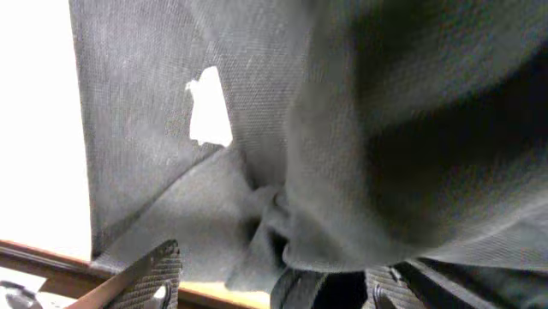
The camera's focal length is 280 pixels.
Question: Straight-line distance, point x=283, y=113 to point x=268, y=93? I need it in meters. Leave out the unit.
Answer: 0.010

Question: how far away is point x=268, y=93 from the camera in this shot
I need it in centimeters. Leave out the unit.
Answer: 9.7

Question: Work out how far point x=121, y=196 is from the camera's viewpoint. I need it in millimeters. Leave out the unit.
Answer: 152

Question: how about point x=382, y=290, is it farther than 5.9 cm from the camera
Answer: Yes

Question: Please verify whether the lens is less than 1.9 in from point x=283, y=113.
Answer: No

